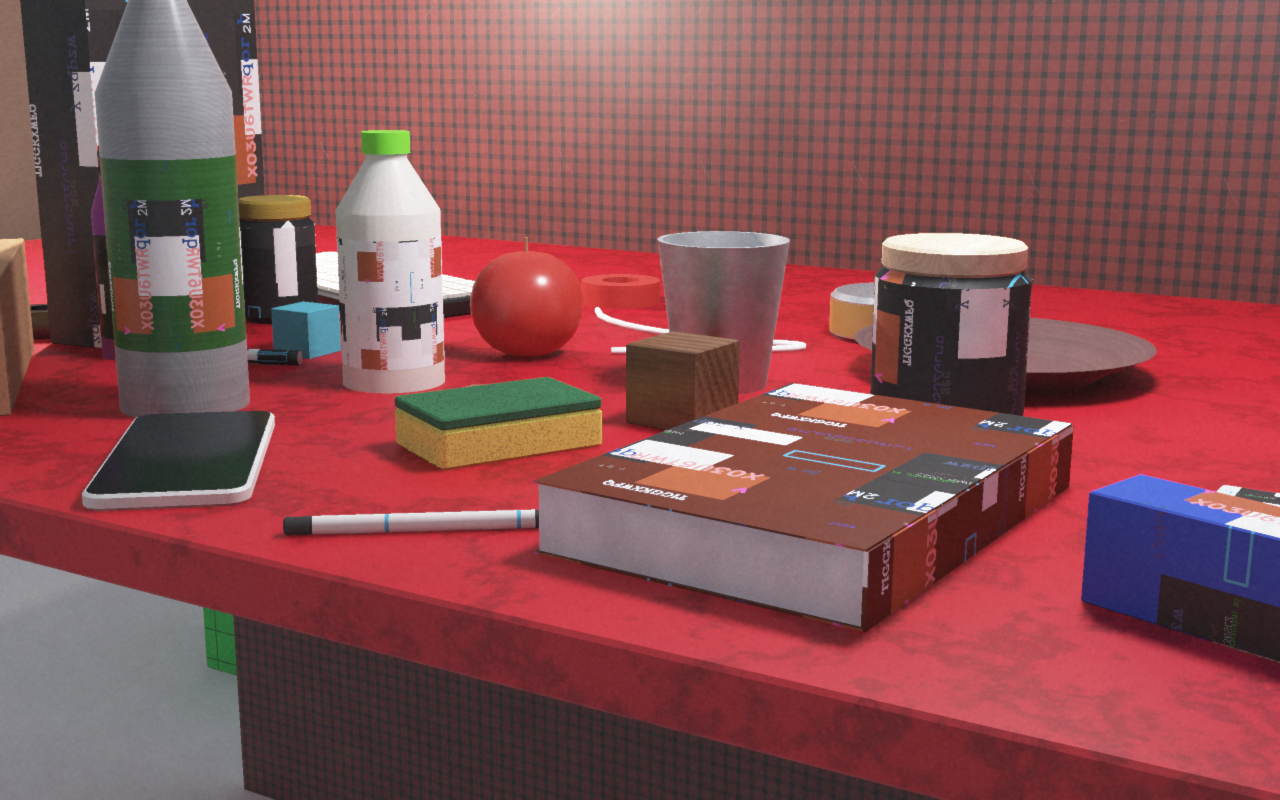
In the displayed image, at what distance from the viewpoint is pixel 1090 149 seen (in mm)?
1328

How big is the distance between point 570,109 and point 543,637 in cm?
109.6

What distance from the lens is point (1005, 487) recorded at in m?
0.671

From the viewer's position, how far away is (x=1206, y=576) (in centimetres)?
55.3

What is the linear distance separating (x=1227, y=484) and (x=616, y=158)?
928mm

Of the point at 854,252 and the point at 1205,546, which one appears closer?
the point at 1205,546

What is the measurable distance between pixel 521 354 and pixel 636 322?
16.8cm

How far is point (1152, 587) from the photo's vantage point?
1.871 ft

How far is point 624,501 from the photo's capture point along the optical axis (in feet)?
2.023

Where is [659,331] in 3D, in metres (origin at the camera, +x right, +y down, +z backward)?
(0.015, -0.052, -1.131)

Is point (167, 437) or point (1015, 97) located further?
point (1015, 97)

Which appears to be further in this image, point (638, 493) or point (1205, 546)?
point (638, 493)

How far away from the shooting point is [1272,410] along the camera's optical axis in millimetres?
907

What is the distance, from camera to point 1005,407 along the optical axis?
83.5cm

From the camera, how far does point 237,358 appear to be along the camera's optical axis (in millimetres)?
895

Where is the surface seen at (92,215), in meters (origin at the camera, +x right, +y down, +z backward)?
(-0.372, -0.125, -1.021)

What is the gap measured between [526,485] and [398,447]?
10.3 centimetres
